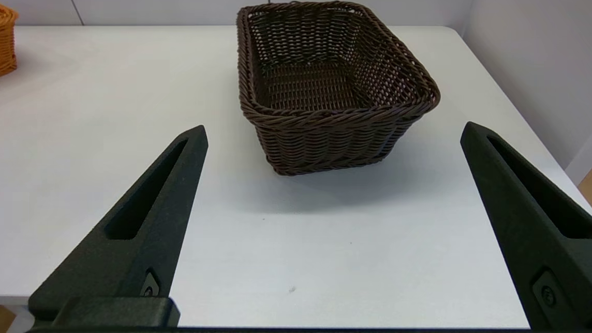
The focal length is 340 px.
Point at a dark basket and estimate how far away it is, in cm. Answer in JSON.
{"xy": [340, 88], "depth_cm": 48.5}
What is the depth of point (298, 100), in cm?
46.3
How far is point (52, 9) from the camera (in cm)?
68.6
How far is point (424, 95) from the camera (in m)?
0.32
